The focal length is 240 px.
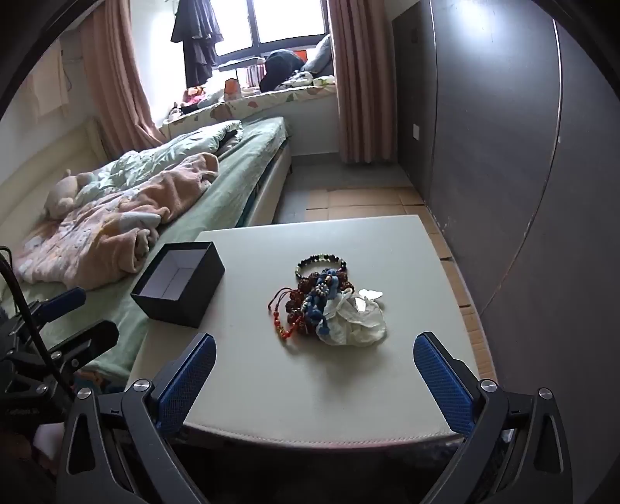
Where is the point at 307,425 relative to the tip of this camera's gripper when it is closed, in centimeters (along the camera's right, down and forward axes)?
(-0.7, 11.6, 6.5)

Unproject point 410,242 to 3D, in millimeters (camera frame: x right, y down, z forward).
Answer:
(156, -39, 359)

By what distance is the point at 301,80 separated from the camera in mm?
1415

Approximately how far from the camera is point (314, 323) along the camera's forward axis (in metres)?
0.24

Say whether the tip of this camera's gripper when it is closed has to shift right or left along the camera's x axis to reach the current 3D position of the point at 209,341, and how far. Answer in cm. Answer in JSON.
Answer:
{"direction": "left", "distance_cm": 5.0}

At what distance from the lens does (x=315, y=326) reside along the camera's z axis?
0.836 feet

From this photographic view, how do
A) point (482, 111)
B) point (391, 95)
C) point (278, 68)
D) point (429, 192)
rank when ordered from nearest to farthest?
point (482, 111)
point (429, 192)
point (391, 95)
point (278, 68)

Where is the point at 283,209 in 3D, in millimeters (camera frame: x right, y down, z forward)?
(-173, -338, 1355)

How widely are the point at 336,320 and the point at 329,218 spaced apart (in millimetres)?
1031

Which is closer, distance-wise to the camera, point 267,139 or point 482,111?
point 482,111

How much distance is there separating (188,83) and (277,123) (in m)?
1.28

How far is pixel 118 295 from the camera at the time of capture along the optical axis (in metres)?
0.36

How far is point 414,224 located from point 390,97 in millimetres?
1442

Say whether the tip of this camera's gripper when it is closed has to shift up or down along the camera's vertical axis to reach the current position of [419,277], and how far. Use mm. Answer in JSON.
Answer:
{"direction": "up", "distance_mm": 23}

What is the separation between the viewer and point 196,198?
0.58 meters

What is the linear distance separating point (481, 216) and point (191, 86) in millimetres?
2478

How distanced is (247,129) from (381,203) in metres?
0.93

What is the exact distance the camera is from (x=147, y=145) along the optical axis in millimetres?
1486

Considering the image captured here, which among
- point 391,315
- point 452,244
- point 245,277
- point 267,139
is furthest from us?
point 267,139

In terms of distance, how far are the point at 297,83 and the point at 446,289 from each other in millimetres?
1860

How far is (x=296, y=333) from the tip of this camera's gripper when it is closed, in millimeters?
156

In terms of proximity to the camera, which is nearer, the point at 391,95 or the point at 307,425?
the point at 307,425

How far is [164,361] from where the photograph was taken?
0.26 meters

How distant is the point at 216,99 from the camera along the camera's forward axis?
1.79 metres

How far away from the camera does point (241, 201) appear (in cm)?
71.7

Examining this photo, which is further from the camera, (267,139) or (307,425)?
(267,139)

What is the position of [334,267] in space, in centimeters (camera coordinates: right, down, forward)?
(3.1, 0.0, 34.7)
